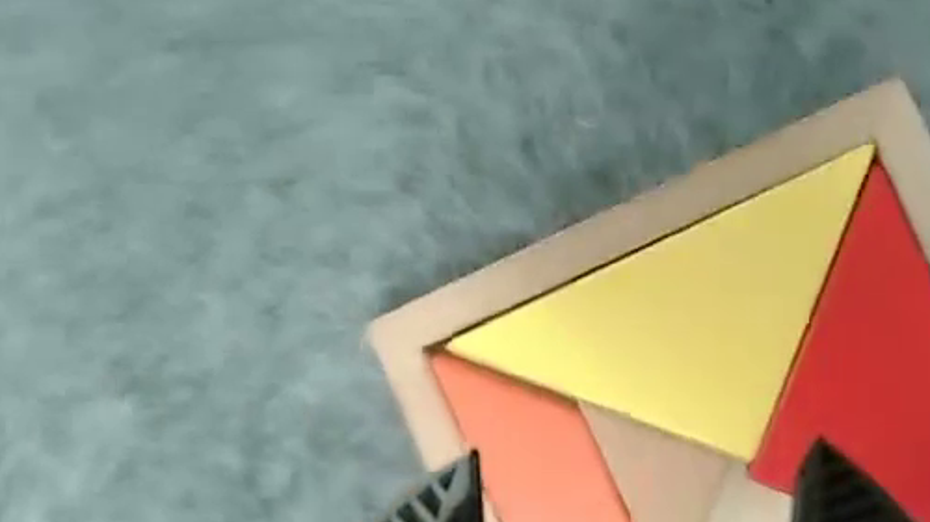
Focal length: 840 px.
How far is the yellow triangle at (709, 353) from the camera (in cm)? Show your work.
True size: about 4.6 cm
Endpoints: (656, 243), (756, 452)
Apparent size = sqrt((756 - 656)^2 + (452 - 243)^2) = 232 px
Depth = focal length * true size / apparent size = 840 * 4.6 / 232 = 16.7 cm
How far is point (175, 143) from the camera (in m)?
0.19
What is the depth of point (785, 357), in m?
0.17
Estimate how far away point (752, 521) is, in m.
0.17
